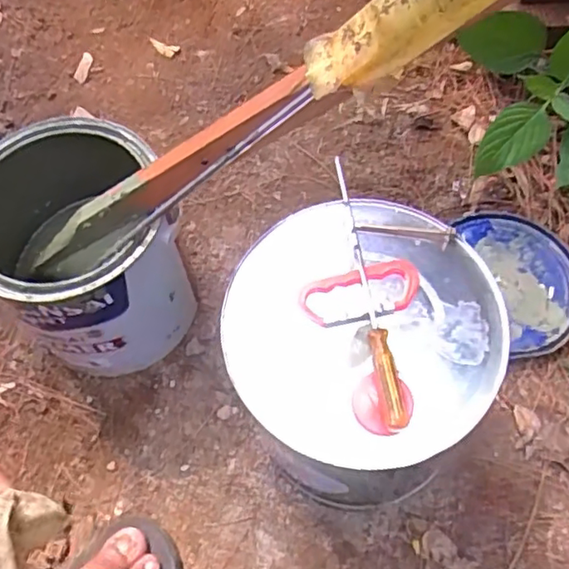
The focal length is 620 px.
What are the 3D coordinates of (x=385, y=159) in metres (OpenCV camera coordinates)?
(0.118, -0.148, 0.713)

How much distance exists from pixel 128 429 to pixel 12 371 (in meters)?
0.134

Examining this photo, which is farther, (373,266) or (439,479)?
(439,479)

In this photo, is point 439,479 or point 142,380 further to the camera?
point 142,380

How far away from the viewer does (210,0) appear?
0.816 metres

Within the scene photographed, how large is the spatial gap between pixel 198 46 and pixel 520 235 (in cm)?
47.3

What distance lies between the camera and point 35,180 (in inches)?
21.68

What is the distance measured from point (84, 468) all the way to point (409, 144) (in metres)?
0.488

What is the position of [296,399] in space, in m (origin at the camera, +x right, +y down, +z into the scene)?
(0.007, 0.073, 0.403)

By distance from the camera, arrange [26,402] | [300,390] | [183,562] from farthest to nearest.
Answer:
[26,402] > [183,562] > [300,390]

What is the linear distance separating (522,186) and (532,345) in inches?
7.33

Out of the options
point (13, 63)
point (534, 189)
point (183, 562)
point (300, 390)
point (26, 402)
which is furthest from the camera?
point (13, 63)

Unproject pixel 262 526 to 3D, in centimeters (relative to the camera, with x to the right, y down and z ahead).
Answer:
(-1.9, 20.7, 55.9)

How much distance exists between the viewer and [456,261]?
439 mm

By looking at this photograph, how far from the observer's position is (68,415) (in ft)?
1.990

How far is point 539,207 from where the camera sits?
0.674m

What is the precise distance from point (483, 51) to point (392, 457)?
39.7cm

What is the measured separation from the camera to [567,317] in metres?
0.609

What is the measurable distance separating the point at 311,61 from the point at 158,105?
0.536m

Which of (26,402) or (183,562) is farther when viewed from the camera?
(26,402)

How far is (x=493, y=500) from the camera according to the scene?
1.823 feet

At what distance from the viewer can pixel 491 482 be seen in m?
0.562

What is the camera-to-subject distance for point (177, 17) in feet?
2.705
